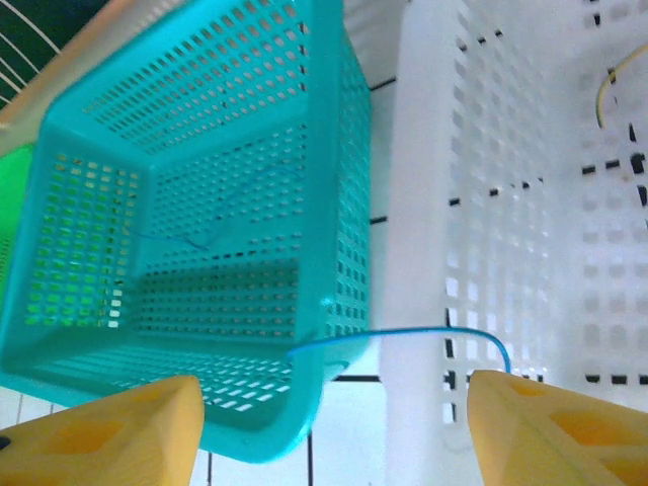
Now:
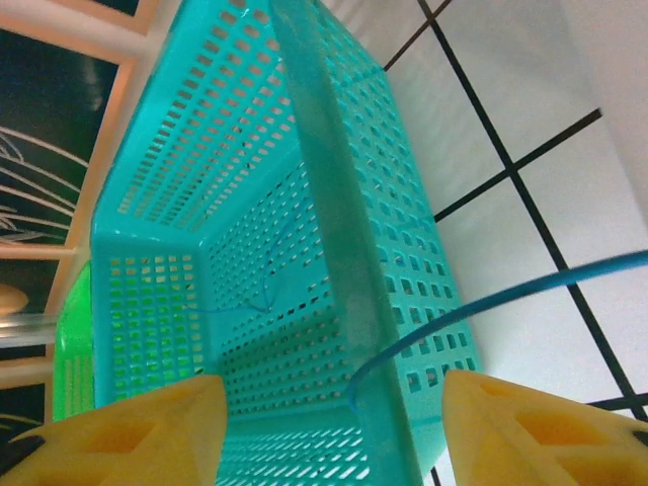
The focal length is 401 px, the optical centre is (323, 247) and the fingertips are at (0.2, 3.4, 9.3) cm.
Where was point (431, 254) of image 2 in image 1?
[360, 248]
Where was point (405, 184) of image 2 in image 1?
[358, 191]
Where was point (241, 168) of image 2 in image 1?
[219, 117]
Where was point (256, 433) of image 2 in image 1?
[163, 349]
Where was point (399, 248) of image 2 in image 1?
[342, 238]
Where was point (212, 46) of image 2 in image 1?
[239, 14]
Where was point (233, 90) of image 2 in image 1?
[241, 54]
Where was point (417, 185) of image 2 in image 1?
[366, 193]
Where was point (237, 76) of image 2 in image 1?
[250, 45]
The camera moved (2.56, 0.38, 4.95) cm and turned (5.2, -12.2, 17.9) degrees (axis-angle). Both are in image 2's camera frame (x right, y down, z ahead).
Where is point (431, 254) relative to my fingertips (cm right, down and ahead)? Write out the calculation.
Match in image 1: (360, 248)
Lens distortion: small
Without the rotation = (360, 248) rotated by (-5.2, 12.2, -17.9) degrees = (452, 259)
Disparity in x = 452 - 431 = 21 px
Pixels from centre = 452 - 323 = 129 px
Depth = (focal length · move right - pixels from centre · move ahead) / disparity = (401 · 2.56 - 129 · 4.95) / 21 = (1026.56 - 638.55) / 21 = 388.01 / 21 = 18.5 cm
Right of the camera = (x - centre x) · depth / focal length = (431 - 323) · 18.5 / 401 = 5.0 cm
Down from the camera = (y - centre y) · depth / focal length = (254 - 247) · 18.5 / 401 = 0.3 cm
Offset = (right, down, depth) - fingertips = (5.0, 0.3, 18.5) - (0.2, 3.4, 9.3) = (4.8, -3.1, 9.2) cm
If I closed now, would that point be between the fingertips? no
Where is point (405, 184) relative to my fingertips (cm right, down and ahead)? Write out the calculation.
Match in image 1: (358, 191)
Lens distortion: small
Without the rotation = (358, 191) rotated by (-5.2, 12.2, -17.9) degrees = (431, 204)
Disparity in x = 431 - 405 = 26 px
Pixels from centre = 431 - 323 = 108 px
Depth = (focal length · move right - pixels from centre · move ahead) / disparity = (401 · 2.56 - 108 · 4.95) / 26 = (1026.56 - 534.6) / 26 = 491.96 / 26 = 18.9 cm
Right of the camera = (x - centre x) · depth / focal length = (405 - 323) · 18.9 / 401 = 3.9 cm
Down from the camera = (y - centre y) · depth / focal length = (184 - 247) · 18.9 / 401 = -3.0 cm
Offset = (right, down, depth) - fingertips = (3.9, -3.0, 18.9) - (0.2, 3.4, 9.3) = (3.7, -6.4, 9.6) cm
If I closed now, would that point be between the fingertips? no
